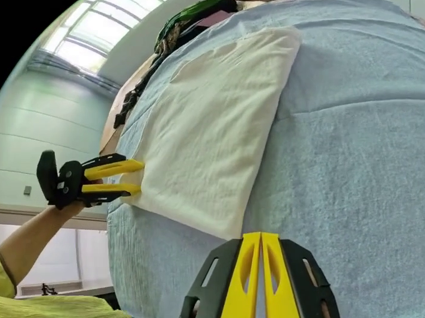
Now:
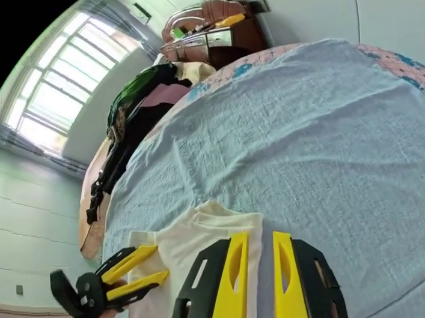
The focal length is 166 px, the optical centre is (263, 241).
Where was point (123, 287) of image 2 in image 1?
moved
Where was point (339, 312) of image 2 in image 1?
on the gripper
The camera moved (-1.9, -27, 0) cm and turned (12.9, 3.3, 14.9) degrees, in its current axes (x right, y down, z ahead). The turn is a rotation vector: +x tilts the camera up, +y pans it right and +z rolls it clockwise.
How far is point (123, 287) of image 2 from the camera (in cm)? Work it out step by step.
Same point in image 1: it moved, so can't triangulate
Estimated depth ≈ 20.6 cm
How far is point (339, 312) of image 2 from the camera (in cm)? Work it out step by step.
Same point in image 1: it moves with the camera, so can't triangulate
Estimated depth ≈ 6.8 cm
